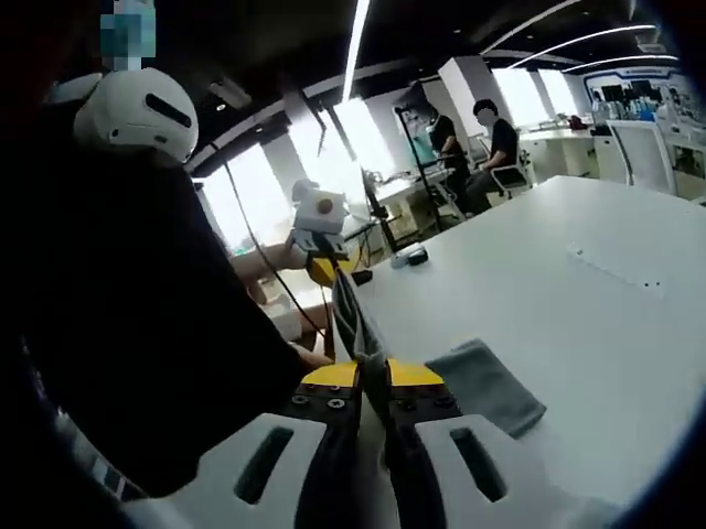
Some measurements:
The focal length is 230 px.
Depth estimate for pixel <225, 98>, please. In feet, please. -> 7.0
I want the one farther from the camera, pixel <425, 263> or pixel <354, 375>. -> pixel <425, 263>
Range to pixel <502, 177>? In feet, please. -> 5.9
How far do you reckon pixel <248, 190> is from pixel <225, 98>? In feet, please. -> 7.1
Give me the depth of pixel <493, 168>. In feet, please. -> 6.0
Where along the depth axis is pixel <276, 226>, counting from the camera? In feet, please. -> 14.4
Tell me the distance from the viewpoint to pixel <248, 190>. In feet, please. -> 13.5
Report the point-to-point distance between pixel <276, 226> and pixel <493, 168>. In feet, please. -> 12.9
